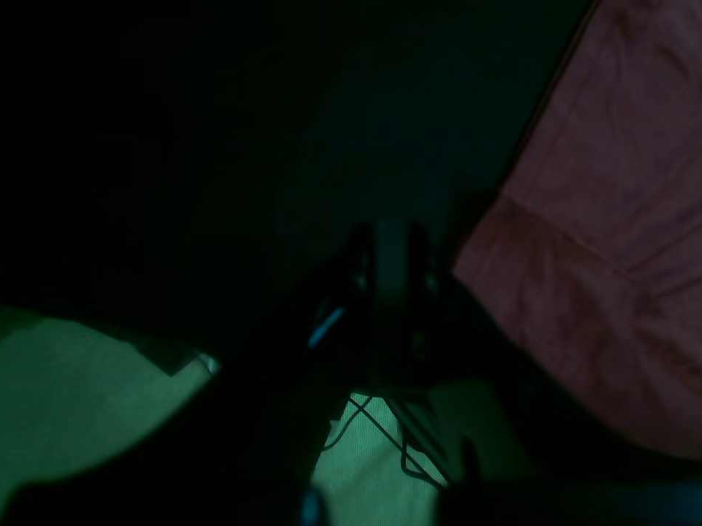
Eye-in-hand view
<question>Could you check if pixel x=600, y=359 is closer to the camera than 40 cm? Return a boolean.</question>
<answer>True</answer>
<question>For the log: distance between pixel x=466, y=39 and pixel x=361, y=93?</question>
<answer>About 5.8 cm apart.</answer>
<question>how far away is pixel x=600, y=359 from pixel x=576, y=50</question>
<answer>The distance is about 17.5 cm.</answer>
<question>From where this photo was taken, how far away is pixel x=507, y=55?</question>
<answer>Maybe 18.5 cm.</answer>
<question>which is nearer, pixel x=299, y=203 or pixel x=504, y=224</question>
<answer>That would be pixel x=299, y=203.</answer>
<question>More than 30 cm between the camera and pixel x=466, y=39? Return a boolean.</question>
<answer>False</answer>
<question>Give me the range from the camera to pixel x=361, y=93.</question>
<answer>Roughly 17.0 cm.</answer>
